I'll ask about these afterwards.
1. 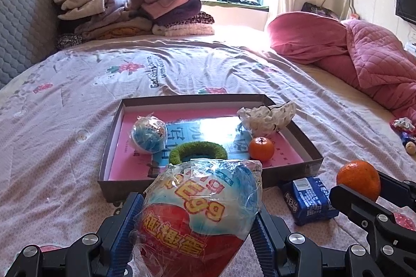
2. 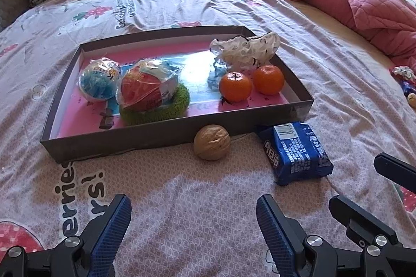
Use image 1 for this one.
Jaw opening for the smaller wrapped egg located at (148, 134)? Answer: around 2.0 in
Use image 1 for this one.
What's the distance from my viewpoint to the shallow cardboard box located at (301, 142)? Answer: around 12.8 in
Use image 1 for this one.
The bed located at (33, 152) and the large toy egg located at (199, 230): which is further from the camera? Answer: the bed
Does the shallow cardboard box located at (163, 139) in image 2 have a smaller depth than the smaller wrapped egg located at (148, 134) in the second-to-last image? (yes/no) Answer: yes
